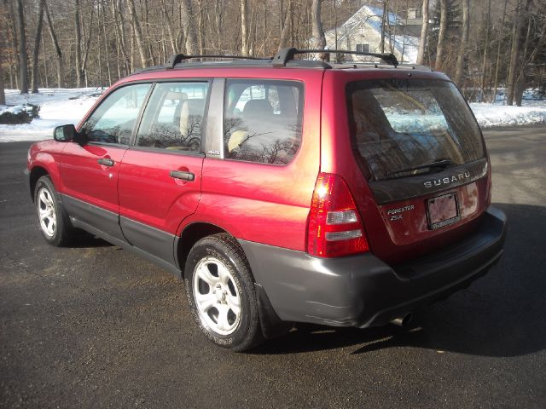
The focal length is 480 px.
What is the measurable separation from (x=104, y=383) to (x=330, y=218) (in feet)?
5.18

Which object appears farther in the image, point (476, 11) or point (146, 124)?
point (476, 11)

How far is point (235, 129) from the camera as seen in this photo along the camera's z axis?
2986 mm

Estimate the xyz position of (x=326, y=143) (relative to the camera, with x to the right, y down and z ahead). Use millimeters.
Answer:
(274, -314, 2473)

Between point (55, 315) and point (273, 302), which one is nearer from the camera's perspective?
point (273, 302)

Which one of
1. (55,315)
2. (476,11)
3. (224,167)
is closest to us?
(224,167)

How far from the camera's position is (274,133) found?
2764 millimetres

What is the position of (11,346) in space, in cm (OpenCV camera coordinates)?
(-167, 91, 308)

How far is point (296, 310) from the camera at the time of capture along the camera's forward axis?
262 centimetres

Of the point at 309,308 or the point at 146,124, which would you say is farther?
the point at 146,124

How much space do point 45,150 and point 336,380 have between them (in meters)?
3.73

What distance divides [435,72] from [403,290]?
157 centimetres

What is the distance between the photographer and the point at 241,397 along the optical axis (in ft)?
8.54

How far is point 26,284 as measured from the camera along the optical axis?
13.2 feet

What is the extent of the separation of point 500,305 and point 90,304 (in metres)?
3.12

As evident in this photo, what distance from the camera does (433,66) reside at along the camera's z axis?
1073 inches

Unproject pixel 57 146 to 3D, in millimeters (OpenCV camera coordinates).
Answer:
(-2091, -559, 4664)

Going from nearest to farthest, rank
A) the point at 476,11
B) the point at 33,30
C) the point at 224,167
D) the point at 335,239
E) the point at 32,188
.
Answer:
1. the point at 335,239
2. the point at 224,167
3. the point at 32,188
4. the point at 476,11
5. the point at 33,30

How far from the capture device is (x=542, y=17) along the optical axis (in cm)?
3100

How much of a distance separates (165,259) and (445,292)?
191 centimetres

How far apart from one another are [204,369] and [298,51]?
2.04m

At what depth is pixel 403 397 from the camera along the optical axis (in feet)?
8.49

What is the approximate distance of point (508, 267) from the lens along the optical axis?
438 cm
